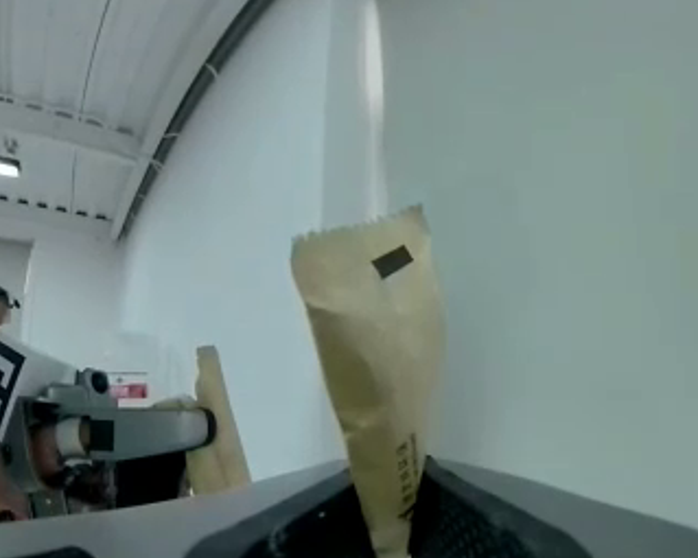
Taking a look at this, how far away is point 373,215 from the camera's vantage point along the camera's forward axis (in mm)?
731

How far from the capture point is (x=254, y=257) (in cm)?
81.4

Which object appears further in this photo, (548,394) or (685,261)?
(548,394)

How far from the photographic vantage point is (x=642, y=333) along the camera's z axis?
336mm

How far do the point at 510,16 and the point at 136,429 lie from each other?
0.91 meters

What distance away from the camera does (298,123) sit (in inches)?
30.31

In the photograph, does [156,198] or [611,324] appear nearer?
[611,324]

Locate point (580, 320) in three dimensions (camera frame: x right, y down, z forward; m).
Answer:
(0.332, 0.059, 0.403)

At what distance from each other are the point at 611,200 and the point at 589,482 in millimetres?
419

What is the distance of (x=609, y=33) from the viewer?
0.41m

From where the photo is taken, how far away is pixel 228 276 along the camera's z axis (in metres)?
0.93

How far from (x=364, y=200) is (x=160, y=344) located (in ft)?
3.54

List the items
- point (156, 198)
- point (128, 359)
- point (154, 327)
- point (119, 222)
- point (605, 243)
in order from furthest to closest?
point (119, 222) → point (156, 198) → point (154, 327) → point (128, 359) → point (605, 243)

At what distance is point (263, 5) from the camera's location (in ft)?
4.43

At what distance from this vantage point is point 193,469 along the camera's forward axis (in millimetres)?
188

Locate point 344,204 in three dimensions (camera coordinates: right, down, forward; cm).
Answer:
(-1.1, -15.4, 68.0)

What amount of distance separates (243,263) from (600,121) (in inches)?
32.92

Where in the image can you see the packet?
[370, 370]
